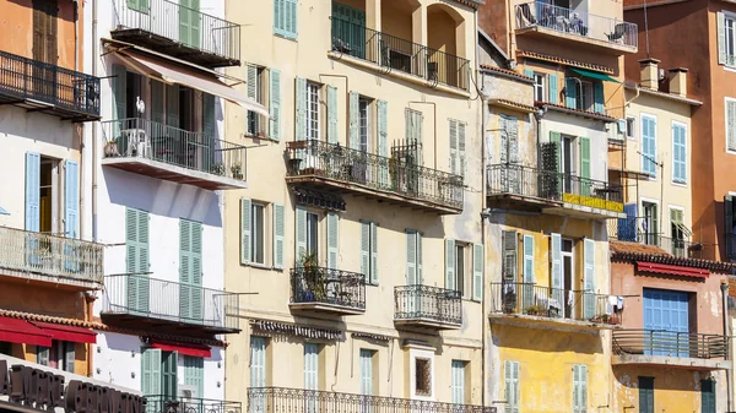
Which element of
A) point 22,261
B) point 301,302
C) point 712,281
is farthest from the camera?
point 712,281

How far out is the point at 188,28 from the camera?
174ft

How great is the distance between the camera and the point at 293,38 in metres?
57.6

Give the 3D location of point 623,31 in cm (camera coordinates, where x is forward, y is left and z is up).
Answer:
(7119, -800, 549)

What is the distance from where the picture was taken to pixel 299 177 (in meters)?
56.5

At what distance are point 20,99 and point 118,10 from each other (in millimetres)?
4495

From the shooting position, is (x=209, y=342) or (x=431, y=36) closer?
(x=209, y=342)

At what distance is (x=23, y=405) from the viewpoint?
1705 inches

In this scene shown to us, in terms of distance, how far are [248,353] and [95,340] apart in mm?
6657

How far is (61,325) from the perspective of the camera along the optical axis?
4828 cm

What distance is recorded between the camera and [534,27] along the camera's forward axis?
6788 centimetres

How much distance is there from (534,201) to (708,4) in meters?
14.6

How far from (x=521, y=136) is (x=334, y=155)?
10342 mm

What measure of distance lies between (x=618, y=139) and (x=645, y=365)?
7.44 metres

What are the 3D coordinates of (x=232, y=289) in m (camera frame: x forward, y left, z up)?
(54.41, 3.24, -2.00)

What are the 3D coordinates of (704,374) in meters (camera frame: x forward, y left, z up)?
(71.38, -10.57, -5.27)

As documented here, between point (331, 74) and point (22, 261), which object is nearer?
point (22, 261)

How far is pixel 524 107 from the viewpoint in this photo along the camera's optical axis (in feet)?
217

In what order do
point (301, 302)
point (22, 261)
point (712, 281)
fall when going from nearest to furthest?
point (22, 261)
point (301, 302)
point (712, 281)

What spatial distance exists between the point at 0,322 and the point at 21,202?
2952 mm

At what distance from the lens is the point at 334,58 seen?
5900cm

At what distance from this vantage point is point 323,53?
58.6 meters
